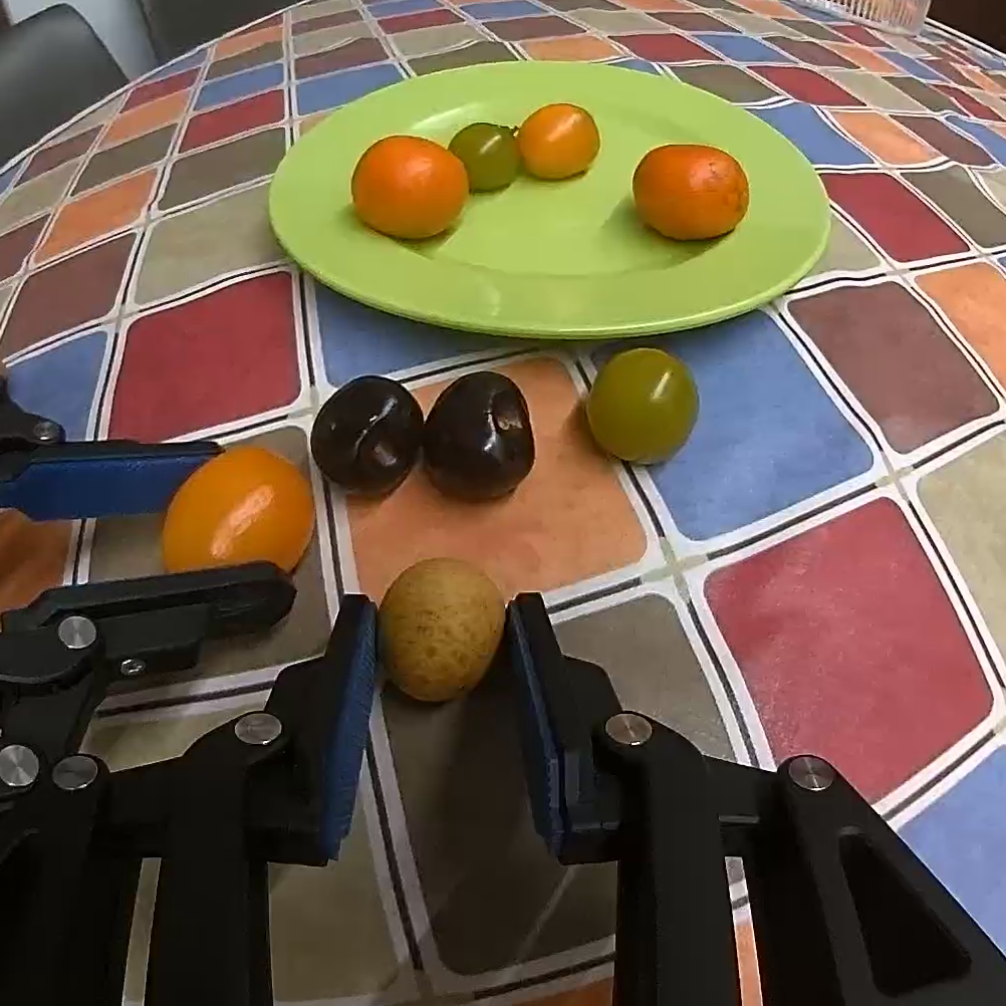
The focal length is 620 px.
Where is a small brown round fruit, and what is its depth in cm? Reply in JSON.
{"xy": [442, 626], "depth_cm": 11.1}
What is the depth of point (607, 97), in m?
0.26
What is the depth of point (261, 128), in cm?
31.6
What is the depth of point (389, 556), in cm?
14.5
